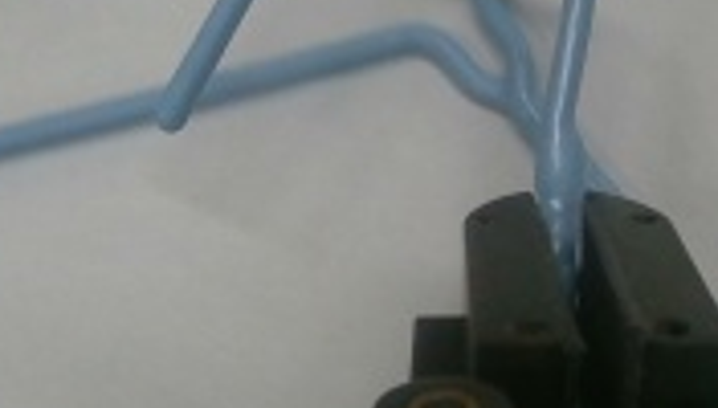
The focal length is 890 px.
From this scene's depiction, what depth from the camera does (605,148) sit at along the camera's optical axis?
132 millimetres

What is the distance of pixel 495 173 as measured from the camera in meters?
0.14

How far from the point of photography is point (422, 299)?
5.32 inches

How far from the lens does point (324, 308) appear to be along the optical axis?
14.0cm

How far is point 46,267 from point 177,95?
1.46 inches

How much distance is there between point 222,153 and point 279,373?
0.04 m

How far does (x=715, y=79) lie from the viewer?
0.424ft

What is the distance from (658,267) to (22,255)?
11.9cm

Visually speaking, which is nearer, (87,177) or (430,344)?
(430,344)

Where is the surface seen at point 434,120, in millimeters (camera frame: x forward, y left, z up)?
(144, -13, 13)

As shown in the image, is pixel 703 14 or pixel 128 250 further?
pixel 128 250

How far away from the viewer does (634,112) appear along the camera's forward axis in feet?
0.43

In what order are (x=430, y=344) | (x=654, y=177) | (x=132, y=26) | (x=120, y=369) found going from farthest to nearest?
(x=132, y=26), (x=120, y=369), (x=654, y=177), (x=430, y=344)

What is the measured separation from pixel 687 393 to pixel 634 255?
17mm

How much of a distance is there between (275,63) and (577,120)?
5.4cm

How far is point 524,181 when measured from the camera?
0.14 meters

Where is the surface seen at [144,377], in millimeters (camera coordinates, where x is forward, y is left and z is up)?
(148, 34, -28)

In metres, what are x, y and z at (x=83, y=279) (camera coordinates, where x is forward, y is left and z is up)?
(0.157, 0.046, -0.013)

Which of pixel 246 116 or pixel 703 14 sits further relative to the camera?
pixel 246 116

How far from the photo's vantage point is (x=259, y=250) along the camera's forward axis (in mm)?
147

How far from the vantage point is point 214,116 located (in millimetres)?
159

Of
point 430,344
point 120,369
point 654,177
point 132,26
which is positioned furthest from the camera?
point 132,26

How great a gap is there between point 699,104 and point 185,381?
9.1 cm
